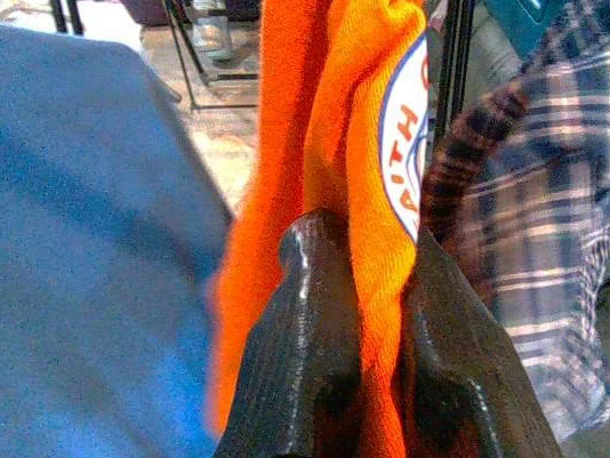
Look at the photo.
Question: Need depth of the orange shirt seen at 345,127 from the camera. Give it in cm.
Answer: About 7.6 centimetres.

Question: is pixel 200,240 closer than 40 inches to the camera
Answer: Yep.

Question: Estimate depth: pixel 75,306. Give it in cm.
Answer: About 32.5 centimetres.

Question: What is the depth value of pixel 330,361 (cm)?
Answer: About 5.7 centimetres.

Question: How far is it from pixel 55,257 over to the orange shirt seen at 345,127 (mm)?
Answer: About 284 millimetres.

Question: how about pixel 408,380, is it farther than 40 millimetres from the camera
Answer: Yep.

